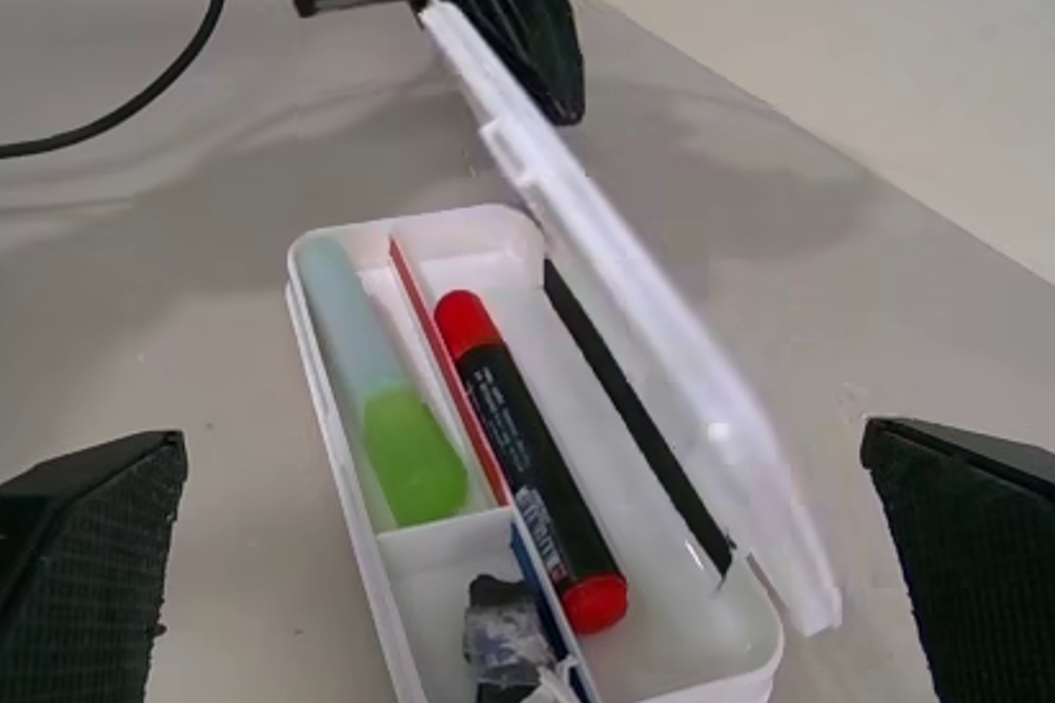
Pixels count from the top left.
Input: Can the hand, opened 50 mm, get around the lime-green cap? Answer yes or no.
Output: yes
